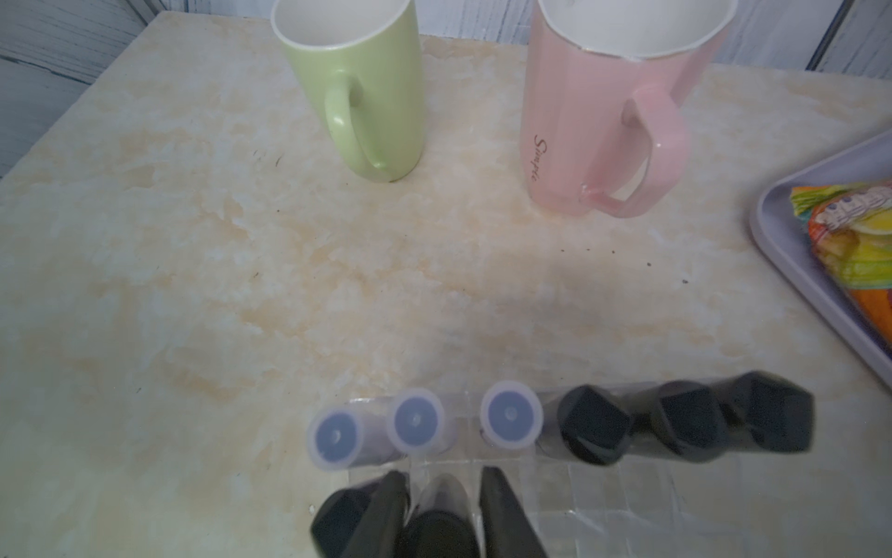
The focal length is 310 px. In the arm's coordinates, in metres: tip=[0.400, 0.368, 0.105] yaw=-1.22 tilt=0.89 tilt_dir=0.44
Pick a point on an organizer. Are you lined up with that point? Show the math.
Organizer: pixel (602, 507)
Where the gripper would land, going straight down: (460, 464)
Offset right in the image ≈ 0.072 m
Offset up in the image ≈ -0.018 m
Image right, in the arm's axes = (cos(yaw), sin(yaw)) = (cos(-1.22), sin(-1.22)) = (0.344, -0.939)
Image up, in the arm's axes = (-sin(yaw), cos(yaw)) = (0.939, 0.344)
Move = offset right × image right + offset up × image up = 0.072 × (0.344, -0.939) + (-0.018) × (0.939, 0.344) = (0.008, -0.074) m
Target = tip + move = (0.400, 0.368) + (0.008, -0.074) = (0.408, 0.294) m
Distance to move = √(0.008² + (-0.074)²) = 0.074 m
Lined up (within 0.02 m)? 0.074 ≥ 0.02, so no
